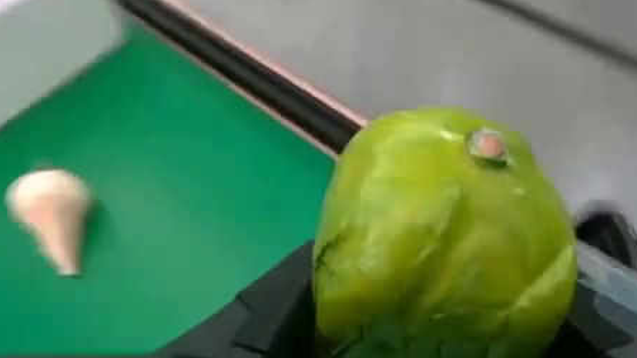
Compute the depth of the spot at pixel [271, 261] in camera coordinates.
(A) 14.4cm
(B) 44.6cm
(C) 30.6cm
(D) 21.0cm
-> C
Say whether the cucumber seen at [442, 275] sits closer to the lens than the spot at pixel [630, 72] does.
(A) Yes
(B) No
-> A
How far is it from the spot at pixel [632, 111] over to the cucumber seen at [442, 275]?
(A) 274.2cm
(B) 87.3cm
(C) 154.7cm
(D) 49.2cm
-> C
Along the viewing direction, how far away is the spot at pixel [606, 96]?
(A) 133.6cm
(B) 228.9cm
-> A
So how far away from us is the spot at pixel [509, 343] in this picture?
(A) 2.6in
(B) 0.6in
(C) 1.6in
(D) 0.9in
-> A
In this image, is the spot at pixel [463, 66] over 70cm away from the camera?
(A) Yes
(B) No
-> A
